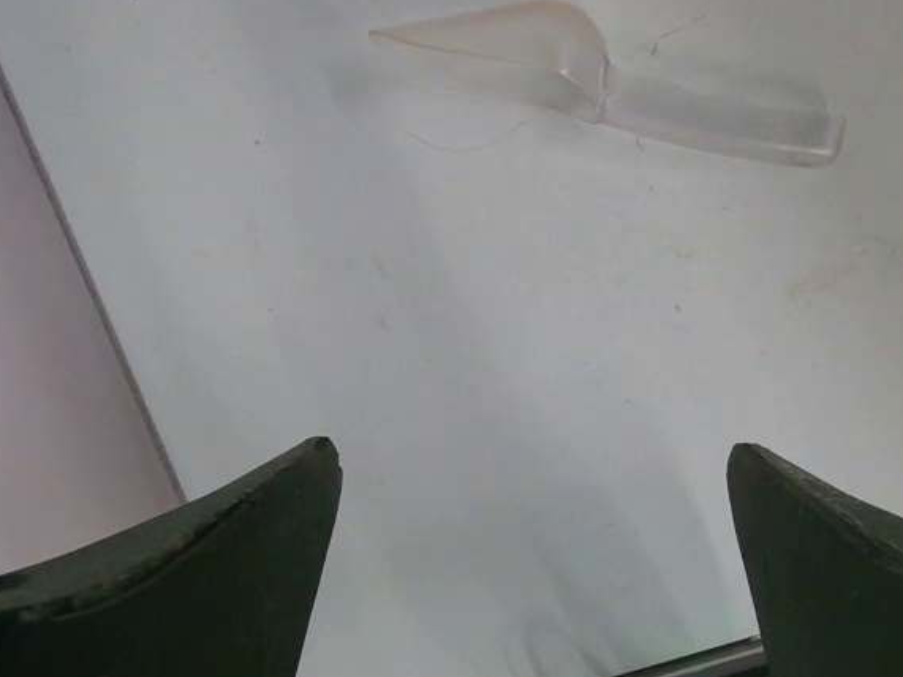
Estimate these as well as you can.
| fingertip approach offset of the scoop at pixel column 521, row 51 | 27.8 cm |
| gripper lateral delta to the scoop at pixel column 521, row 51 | 0.5 cm left |
